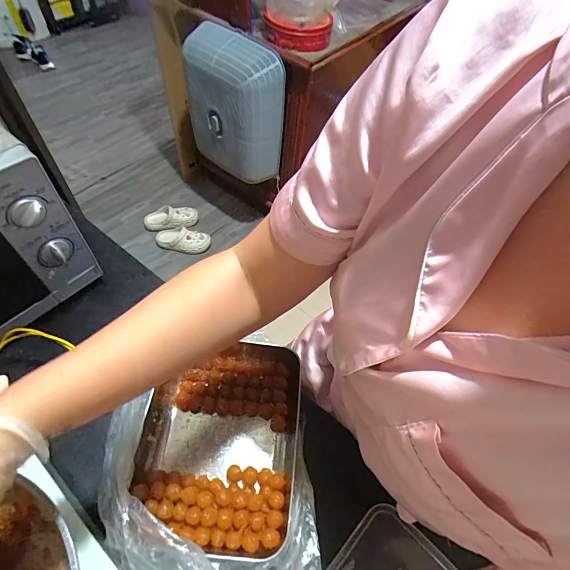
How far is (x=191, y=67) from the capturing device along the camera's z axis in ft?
3.951

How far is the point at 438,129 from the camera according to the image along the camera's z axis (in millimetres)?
193

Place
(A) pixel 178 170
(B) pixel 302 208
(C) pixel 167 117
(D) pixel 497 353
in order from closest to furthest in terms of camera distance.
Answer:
(D) pixel 497 353, (B) pixel 302 208, (A) pixel 178 170, (C) pixel 167 117

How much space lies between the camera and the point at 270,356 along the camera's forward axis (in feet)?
1.774

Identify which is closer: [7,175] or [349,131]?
[349,131]

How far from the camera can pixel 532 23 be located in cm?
17.0

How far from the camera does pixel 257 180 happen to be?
1.569 meters

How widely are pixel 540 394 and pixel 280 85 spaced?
1.227m

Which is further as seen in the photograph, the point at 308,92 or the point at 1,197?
the point at 308,92

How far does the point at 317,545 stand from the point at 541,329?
33.4 centimetres

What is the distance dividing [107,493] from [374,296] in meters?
0.351

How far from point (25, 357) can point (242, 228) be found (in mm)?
1384

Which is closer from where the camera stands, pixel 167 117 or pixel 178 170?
pixel 178 170

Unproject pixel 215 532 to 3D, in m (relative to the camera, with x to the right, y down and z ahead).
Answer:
(-0.080, 0.284, 0.408)

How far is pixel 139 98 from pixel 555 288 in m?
2.781

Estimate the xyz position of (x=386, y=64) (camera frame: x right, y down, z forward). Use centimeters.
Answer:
(6.2, -13.4, 21.8)

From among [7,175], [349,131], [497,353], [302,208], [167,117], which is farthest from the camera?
[167,117]

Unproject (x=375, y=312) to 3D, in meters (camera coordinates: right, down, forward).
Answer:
(0.065, 0.020, 0.257)

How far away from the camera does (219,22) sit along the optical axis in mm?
1243

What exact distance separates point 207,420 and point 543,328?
16.97 inches

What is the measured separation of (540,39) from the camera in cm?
16.8

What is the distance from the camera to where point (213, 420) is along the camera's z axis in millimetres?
502

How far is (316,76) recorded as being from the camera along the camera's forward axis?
119.0 centimetres
